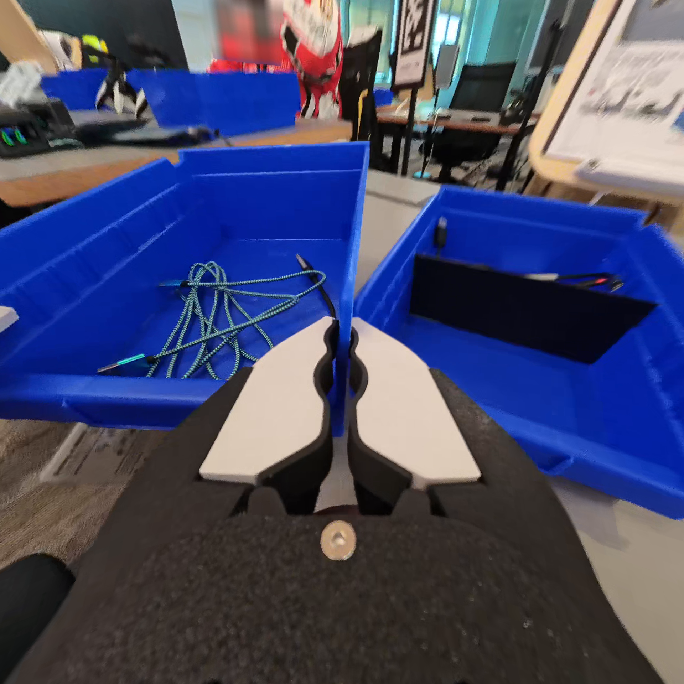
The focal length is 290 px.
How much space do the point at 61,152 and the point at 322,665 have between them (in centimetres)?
77.3

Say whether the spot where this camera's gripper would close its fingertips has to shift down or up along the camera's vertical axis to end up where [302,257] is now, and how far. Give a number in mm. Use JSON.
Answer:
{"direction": "up", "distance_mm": 89}

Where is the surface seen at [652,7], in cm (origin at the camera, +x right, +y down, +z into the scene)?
(31.8, -34.3, 29.4)

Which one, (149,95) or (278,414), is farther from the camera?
(149,95)

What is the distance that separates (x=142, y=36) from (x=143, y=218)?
13.110 ft

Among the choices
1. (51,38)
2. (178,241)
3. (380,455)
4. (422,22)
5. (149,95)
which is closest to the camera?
(380,455)

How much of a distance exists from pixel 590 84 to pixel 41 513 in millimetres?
1493

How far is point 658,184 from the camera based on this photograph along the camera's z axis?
0.972 ft

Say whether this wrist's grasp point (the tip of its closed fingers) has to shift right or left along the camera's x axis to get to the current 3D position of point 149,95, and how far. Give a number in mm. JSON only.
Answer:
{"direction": "left", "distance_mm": 414}

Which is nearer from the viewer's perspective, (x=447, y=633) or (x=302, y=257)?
(x=447, y=633)

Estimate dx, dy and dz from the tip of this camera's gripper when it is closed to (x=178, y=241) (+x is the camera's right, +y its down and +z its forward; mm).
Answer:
(-170, -96, 156)

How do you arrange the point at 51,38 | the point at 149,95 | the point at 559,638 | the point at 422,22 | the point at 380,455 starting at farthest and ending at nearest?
1. the point at 51,38
2. the point at 422,22
3. the point at 149,95
4. the point at 380,455
5. the point at 559,638

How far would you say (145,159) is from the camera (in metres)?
0.47

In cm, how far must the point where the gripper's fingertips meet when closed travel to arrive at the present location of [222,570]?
11.0

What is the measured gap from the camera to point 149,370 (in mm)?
219

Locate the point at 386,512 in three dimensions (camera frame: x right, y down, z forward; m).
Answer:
(0.027, 0.102, 0.173)

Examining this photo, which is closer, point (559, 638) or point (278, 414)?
point (559, 638)

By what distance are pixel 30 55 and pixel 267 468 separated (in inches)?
46.75

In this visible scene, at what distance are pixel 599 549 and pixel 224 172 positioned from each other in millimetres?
454

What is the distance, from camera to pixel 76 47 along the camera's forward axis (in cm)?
135.4

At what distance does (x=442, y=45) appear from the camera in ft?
8.66

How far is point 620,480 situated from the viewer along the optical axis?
154 millimetres

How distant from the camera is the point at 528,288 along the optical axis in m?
0.26

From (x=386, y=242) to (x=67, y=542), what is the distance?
3.710 feet

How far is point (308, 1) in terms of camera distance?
0.82 meters

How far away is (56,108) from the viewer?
59.2 centimetres

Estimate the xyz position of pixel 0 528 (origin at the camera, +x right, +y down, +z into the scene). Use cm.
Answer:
(-96.3, 52.6, 80.9)
